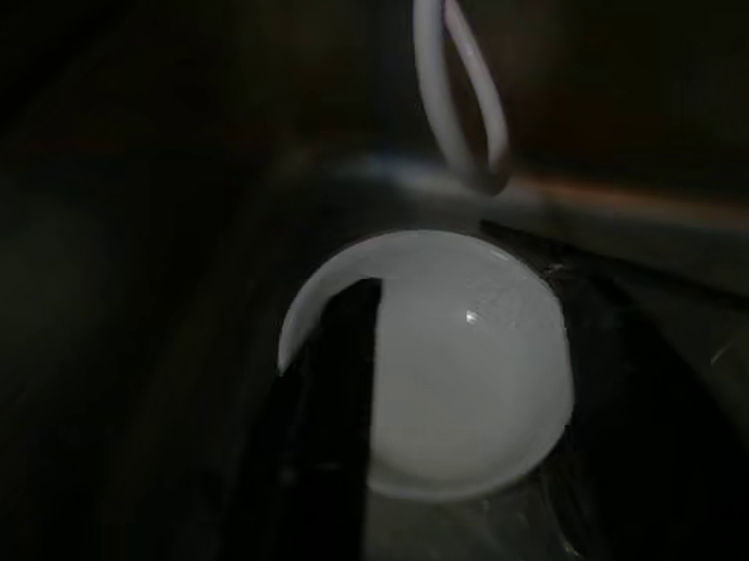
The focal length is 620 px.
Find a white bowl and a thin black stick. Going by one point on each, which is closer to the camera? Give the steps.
White bowl: at (443, 359), depth: about 33.5 cm
Thin black stick: at (661, 281), depth: about 38.9 cm
Compare the depths: 33.5 < 38.9
Closer to the camera: white bowl
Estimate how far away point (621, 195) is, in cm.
40.5
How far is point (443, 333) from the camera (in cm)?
34.5
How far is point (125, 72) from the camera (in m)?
0.26
